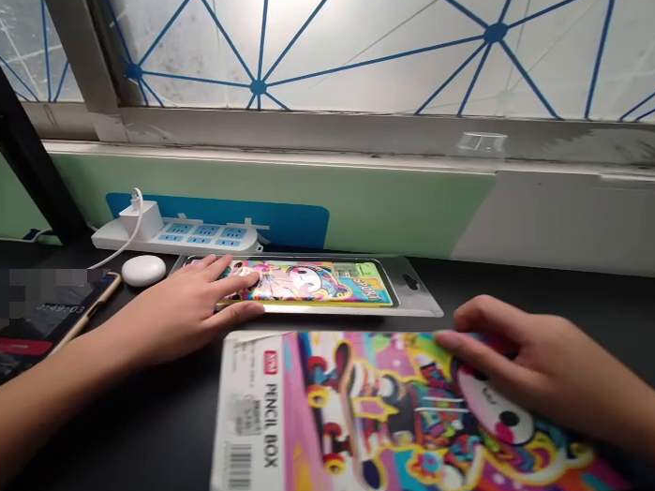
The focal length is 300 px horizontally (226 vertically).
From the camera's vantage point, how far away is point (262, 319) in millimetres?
319

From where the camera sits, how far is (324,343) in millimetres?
236

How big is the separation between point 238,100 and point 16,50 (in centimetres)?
35.1

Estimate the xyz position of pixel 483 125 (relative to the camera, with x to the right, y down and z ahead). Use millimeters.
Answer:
(198, -208, 406)

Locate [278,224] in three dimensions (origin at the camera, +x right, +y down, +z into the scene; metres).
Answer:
(-0.076, -0.043, 0.447)

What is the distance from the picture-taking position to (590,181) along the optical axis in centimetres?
41.1

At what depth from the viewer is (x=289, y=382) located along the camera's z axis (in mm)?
218

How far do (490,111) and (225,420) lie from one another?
1.644 feet

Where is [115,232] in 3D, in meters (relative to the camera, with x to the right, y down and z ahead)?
(-0.308, -0.022, 0.381)

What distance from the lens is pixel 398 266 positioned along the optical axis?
38.7 cm

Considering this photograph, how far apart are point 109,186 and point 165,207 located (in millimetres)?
94

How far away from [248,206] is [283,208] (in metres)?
0.054

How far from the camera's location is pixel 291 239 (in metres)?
0.466

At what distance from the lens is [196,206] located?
419mm

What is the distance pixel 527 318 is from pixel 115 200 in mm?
517

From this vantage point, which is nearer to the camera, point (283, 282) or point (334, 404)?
point (334, 404)

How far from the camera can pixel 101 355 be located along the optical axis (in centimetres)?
19.6

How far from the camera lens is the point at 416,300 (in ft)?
1.126

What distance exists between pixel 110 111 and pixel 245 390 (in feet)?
1.576
